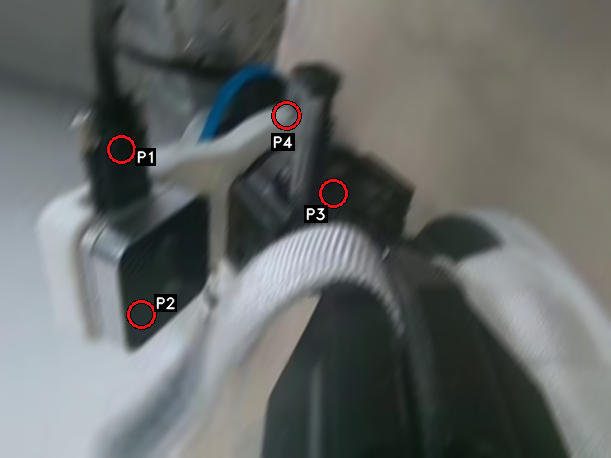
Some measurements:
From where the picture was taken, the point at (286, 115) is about 8.2 inches away.
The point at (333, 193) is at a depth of 7.2 inches.
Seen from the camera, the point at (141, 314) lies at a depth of 6.8 inches.
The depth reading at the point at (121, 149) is 6.4 inches.
